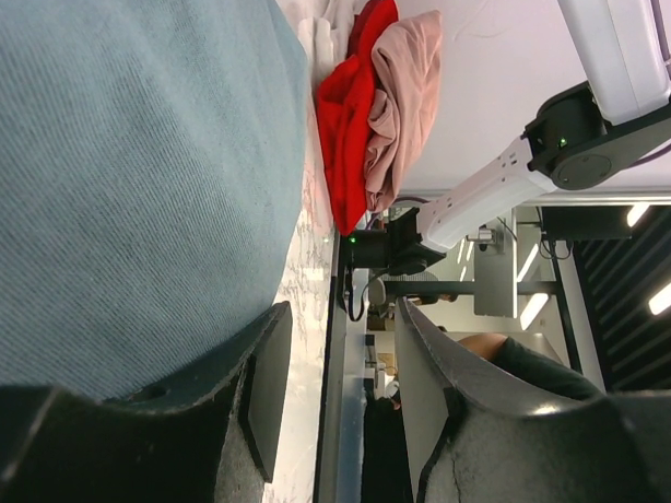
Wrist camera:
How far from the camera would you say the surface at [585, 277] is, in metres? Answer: ~4.10 metres
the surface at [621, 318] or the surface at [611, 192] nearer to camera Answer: The surface at [611, 192]
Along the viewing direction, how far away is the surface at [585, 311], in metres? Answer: ~4.08 metres
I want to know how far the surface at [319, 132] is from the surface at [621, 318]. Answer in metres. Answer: ~3.97 metres
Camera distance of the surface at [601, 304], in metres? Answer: ~3.83 metres
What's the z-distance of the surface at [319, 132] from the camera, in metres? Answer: ~0.48 metres
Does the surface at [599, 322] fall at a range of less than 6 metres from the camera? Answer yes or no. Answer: Yes
